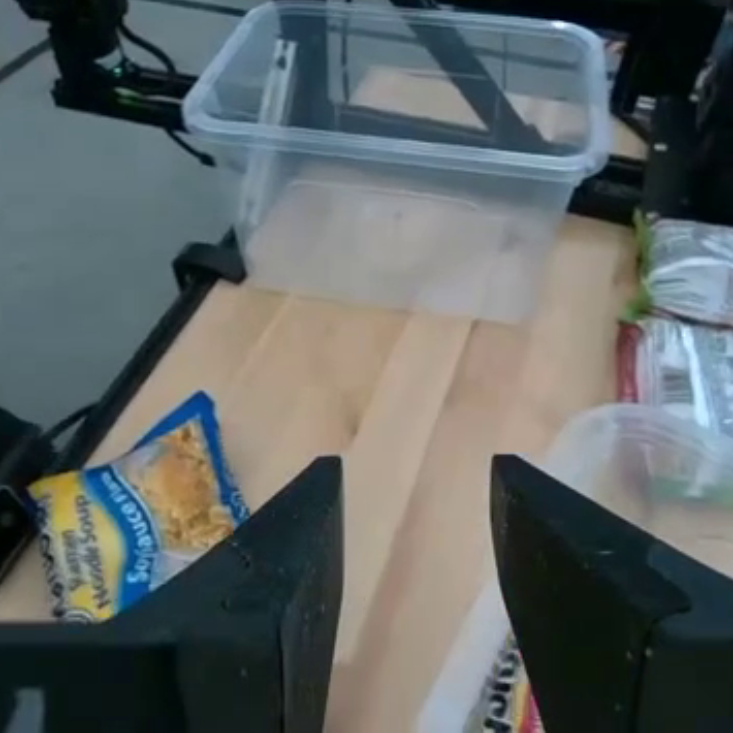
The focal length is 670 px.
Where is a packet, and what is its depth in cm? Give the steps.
Pixel: (133, 515)
Edge pixels: (45, 565), (225, 465)
Size in pixels = √((225 - 45)² + (565 - 465)²) = 206 px
True size ≈ 10.3 cm
Distance = focal length · true size / size in pixels = 670 · 10.3 / 206 = 33.5 cm
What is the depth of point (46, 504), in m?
0.358
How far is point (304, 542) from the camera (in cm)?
7.4
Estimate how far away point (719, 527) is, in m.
0.389
